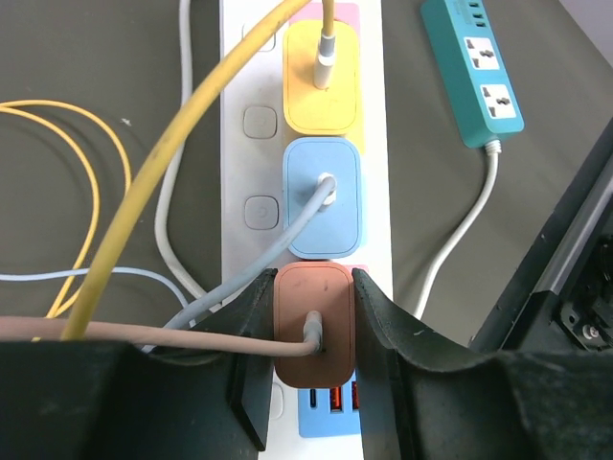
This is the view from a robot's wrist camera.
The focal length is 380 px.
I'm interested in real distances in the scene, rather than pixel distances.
Q1. Measure how far the spot at pixel <516, 275> and the spot at pixel <345, 252> are from each other. Use a full sentence.
A1. The vector from the spot at pixel <516, 275> to the spot at pixel <345, 252> has a length of 283 millimeters.

Q2. For this image, determine the depth of the spot at pixel <83, 434>. Use a full sentence.
A2. The spot at pixel <83, 434> is at a depth of 31 millimeters.

Q3. Checking: how far is the spot at pixel <483, 142> from my camera right now? Use a full sentence.
A3. The spot at pixel <483, 142> sits 347 millimeters from the camera.

Q4. From where this photo was taken, how far away is the spot at pixel <186, 231>? Use a full sentence.
A4. From where the picture was taken, the spot at pixel <186, 231> is about 248 millimeters away.

Q5. I need to know: is the spot at pixel <508, 62> over 990 millimeters from the camera? Answer yes or no.
A5. no

